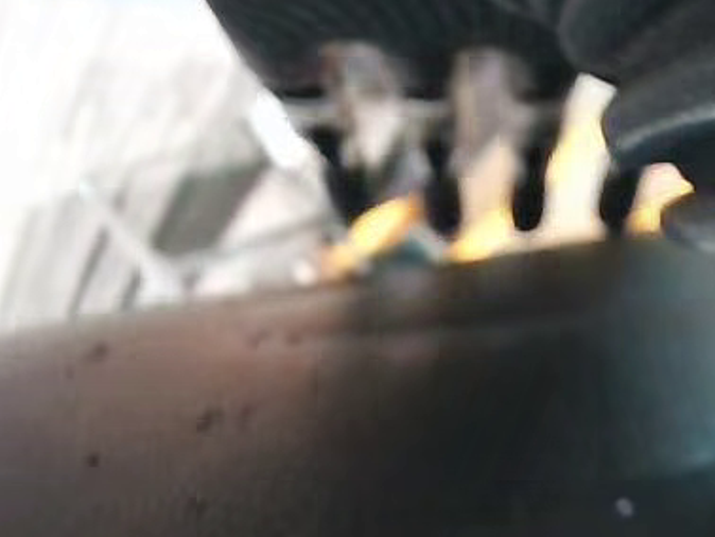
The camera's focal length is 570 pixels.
(1) Now find how far the surface at (375, 450) is from the surface at (19, 507). I need it in inches. Round it.
Solution: 3 inches
(2) If I'm looking through this camera, how far away is the surface at (156, 394) (inches)? Round it.
Solution: 6 inches
(3) Guess how far the surface at (10, 371) is from the lens. I need it in inches. Round it.
Solution: 6 inches
(4) What's the distance from my viewpoint to the surface at (19, 507) (inches)? Round it.
Solution: 5 inches
(5) Give an estimate of the distance between the surface at (10, 371) and the surface at (488, 275). I need it in inches. Round it.
Solution: 5 inches
(6) In this picture, how far from the camera is the surface at (488, 275) (inches)? Round it.
Solution: 6 inches
(7) 2 inches — is the surface at (375, 450) closer than that to the camera?
Solution: no
(8) Estimate the distance between the camera and the surface at (237, 492). I need it in inches. Round it.
Solution: 6 inches
